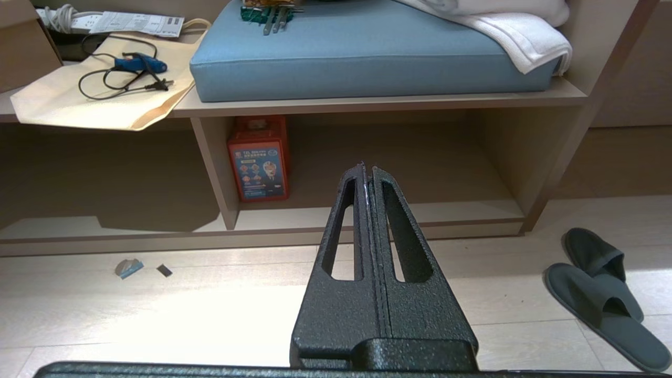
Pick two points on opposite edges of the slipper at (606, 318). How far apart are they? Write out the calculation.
Real size ≈ 9.2 cm
Endpoints: (596, 332), (622, 300)
Size in pixels = √((622 - 596)² + (332 - 300)²) = 41 px
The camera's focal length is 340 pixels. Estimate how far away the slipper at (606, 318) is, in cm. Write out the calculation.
Depth = focal length · real size / size in pixels = 340 · 9.2 / 41 = 76.3 cm
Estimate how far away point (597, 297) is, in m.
0.756
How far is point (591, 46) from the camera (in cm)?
68.3
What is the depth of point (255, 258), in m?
0.929
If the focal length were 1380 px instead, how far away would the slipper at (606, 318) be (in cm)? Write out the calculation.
Depth = focal length · real size / size in pixels = 1380 · 9.2 / 41 = 309.7 cm
